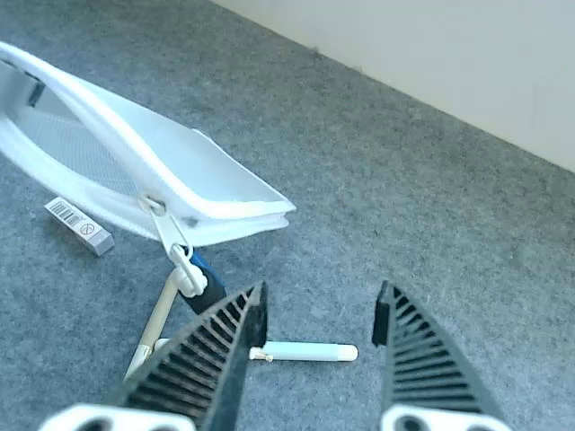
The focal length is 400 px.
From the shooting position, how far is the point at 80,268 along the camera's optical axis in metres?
0.310

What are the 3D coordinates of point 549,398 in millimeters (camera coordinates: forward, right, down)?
(304, 188, 137)

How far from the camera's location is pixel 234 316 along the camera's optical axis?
110 mm

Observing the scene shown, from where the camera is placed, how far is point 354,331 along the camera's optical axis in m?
0.312

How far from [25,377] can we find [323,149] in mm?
318

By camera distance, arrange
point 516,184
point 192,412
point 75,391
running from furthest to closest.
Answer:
1. point 516,184
2. point 75,391
3. point 192,412

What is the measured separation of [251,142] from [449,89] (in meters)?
0.247

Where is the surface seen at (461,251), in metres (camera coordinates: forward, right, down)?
(0.376, 0.150, 0.033)

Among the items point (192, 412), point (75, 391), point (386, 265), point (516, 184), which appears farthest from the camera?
point (516, 184)

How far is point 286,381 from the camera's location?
0.284m

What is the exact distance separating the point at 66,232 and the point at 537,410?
386 millimetres

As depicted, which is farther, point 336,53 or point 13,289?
point 336,53

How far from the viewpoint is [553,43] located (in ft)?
1.320

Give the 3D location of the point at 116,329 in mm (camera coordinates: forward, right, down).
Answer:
(287, -129, 81)

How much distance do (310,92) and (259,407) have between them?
1.163ft

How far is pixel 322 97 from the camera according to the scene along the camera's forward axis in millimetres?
487

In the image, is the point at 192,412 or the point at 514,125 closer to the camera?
the point at 192,412

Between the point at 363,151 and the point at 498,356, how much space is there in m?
0.234

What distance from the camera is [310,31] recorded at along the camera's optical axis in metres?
0.521

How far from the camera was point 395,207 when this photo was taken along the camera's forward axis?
396mm

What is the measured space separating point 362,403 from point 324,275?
10.1 cm

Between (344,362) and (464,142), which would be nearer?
(344,362)

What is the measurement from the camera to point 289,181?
396 mm
